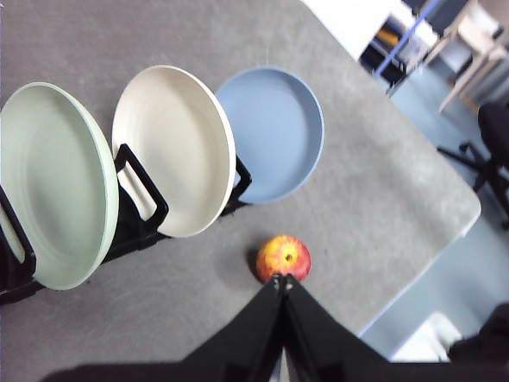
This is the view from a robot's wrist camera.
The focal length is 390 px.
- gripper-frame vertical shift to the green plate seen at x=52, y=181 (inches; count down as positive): 1.7
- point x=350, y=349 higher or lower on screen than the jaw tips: lower
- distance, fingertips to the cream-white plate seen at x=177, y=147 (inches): 14.4
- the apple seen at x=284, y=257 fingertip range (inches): 15.0
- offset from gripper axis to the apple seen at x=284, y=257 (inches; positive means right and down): (0.1, 6.6)
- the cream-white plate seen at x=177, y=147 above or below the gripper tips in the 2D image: above
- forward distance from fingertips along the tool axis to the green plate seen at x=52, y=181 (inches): 10.7
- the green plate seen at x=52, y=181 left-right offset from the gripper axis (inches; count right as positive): -9.3
